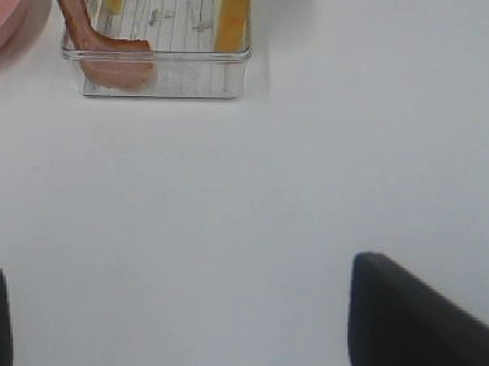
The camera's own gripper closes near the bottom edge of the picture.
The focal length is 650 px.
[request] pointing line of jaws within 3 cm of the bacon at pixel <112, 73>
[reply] No
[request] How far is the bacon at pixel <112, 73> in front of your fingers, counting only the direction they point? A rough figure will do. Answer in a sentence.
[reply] Projected onto the approach axis, the distance from the fingertips to the bacon at pixel <112, 73> comes to 35 cm.
